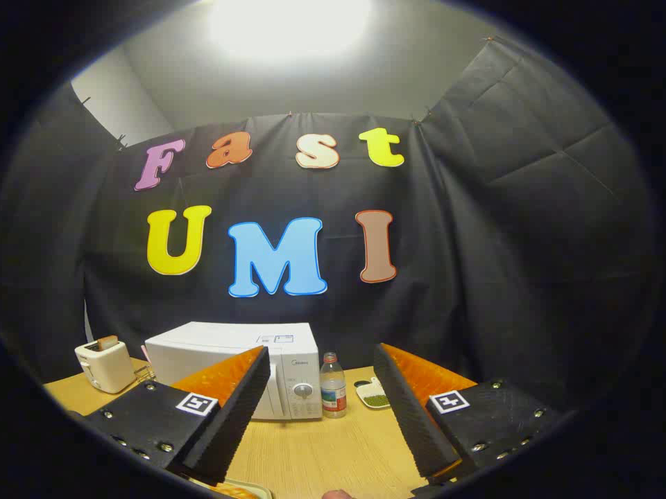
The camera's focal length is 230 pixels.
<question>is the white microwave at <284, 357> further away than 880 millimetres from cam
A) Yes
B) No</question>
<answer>B)</answer>
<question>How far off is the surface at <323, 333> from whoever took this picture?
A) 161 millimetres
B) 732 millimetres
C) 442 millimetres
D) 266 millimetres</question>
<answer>B)</answer>
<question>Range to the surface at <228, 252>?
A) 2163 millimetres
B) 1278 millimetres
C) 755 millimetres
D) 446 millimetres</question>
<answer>C)</answer>
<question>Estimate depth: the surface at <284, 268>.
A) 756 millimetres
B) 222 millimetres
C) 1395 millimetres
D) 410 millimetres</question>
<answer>A)</answer>
